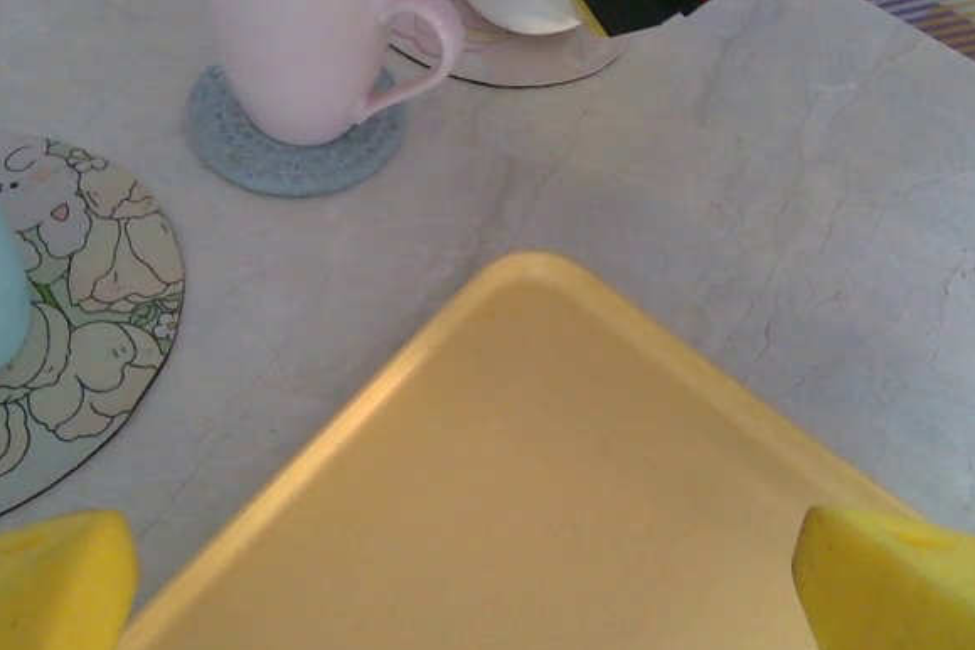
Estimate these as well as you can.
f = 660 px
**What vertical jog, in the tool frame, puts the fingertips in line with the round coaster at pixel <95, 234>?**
The gripper's vertical error to the round coaster at pixel <95, 234>, expressed in its own frame, is 2.6 cm down.

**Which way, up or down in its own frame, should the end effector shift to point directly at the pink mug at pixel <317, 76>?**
For pointing at the pink mug at pixel <317, 76>, the required vertical shift in gripper coordinates is up.

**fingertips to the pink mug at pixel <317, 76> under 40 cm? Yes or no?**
yes

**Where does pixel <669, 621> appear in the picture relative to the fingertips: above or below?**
In the picture, pixel <669, 621> is below the fingertips.

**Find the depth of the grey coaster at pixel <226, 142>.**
The grey coaster at pixel <226, 142> lies at roughly 31.1 cm from the camera.

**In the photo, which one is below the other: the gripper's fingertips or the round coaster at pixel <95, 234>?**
The gripper's fingertips appear below the round coaster at pixel <95, 234> in the photo.

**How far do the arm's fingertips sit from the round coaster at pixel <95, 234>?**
The distance separating the round coaster at pixel <95, 234> from the fingertips is 24.9 cm.

